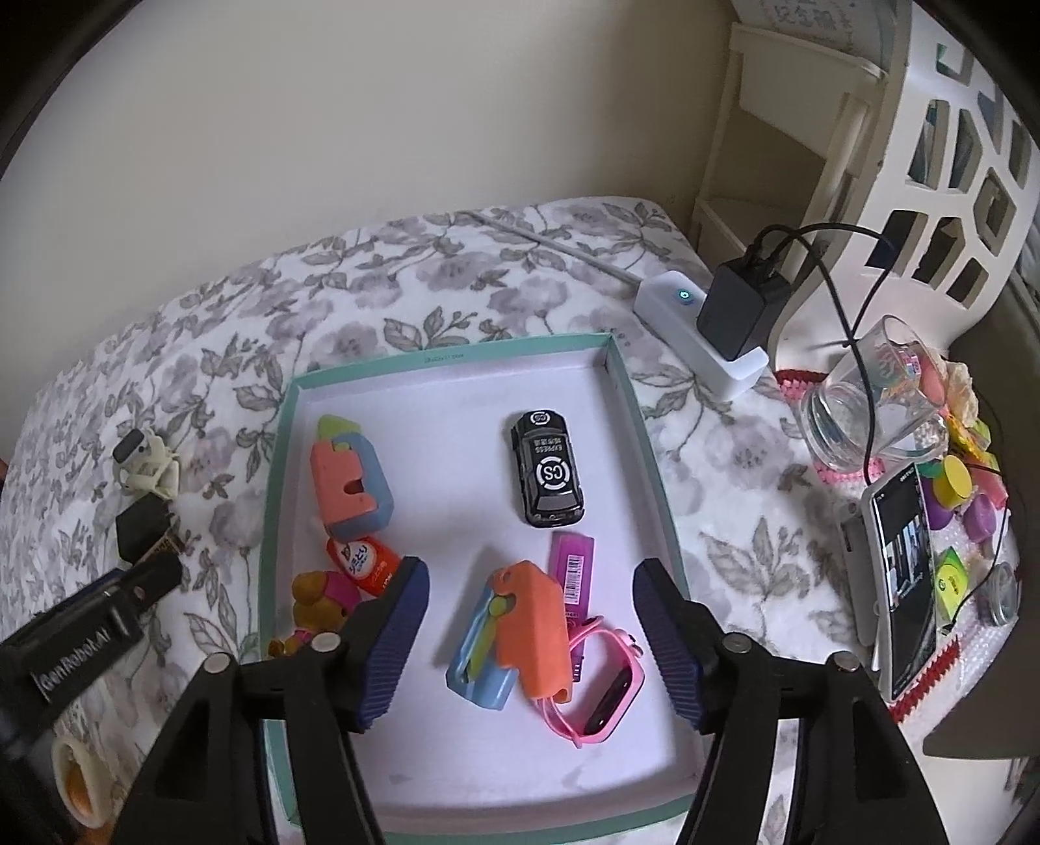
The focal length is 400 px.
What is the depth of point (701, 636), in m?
0.073
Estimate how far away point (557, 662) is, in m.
0.152
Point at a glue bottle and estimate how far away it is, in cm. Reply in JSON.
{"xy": [368, 566], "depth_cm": 19.6}
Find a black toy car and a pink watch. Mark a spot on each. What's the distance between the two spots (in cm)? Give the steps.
Black toy car: pixel (546, 469), depth: about 21.2 cm
Pink watch: pixel (608, 701), depth: about 17.2 cm
Offset across the image: about 12.0 cm
Depth offset = 21.2 - 17.2 = 4.0 cm
Total distance = sqrt(offset across the image^2 + depth offset^2) = sqrt(12.0^2 + 4.0^2) = 12.6 cm
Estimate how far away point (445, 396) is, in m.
0.270
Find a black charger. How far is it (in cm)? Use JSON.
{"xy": [708, 325], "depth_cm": 25.2}
